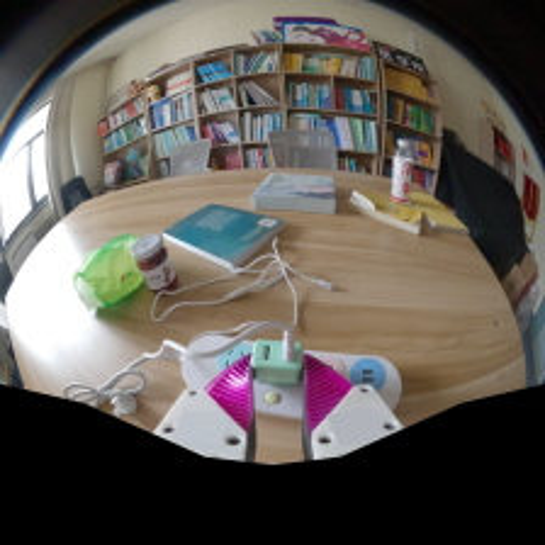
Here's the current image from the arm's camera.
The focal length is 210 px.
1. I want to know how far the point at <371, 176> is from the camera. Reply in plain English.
Depth: 31.9 inches.
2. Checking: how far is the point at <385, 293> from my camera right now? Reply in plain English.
Estimated at 12.0 inches.
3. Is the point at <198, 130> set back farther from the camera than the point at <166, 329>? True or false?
true
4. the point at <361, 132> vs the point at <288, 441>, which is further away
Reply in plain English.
The point at <361, 132> is the farther one.
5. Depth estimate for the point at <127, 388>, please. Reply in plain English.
I'd estimate 7.8 inches.
